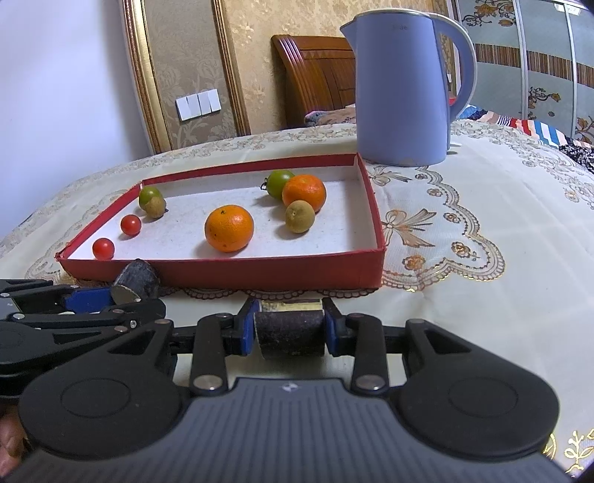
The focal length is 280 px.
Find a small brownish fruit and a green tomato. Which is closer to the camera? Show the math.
Small brownish fruit: at (300, 215), depth ≈ 23.5 cm
Green tomato: at (277, 178), depth ≈ 29.1 cm
Depths: 23.5 < 29.1
Answer: small brownish fruit
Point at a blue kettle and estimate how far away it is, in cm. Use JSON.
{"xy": [405, 113], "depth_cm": 32.5}
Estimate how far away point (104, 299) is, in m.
0.17
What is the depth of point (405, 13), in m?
0.25
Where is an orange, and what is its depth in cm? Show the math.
Pixel: (229, 225)
Edges: (204, 228), (253, 228)
Span in pixels = 253 − 204 = 49 px
Physical span ≈ 4.2 cm
Depth = focal length × physical span ÷ span in pixels = 280 × 4.2 ÷ 49 = 24.0 cm
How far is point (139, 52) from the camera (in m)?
0.70
